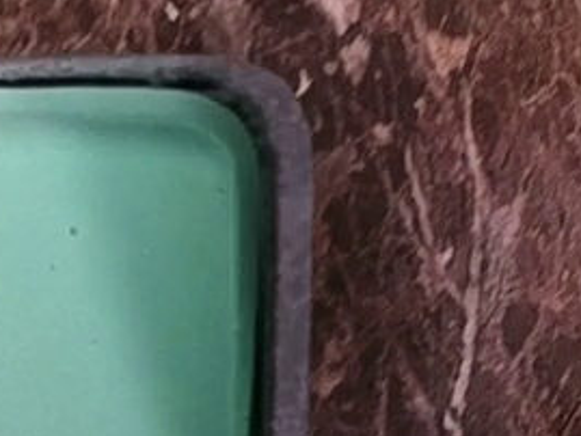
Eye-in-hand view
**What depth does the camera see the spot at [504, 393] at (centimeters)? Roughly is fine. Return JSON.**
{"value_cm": 22}

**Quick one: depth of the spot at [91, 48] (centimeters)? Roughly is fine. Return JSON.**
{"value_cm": 15}

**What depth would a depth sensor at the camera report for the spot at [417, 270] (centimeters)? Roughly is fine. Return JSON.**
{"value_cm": 19}

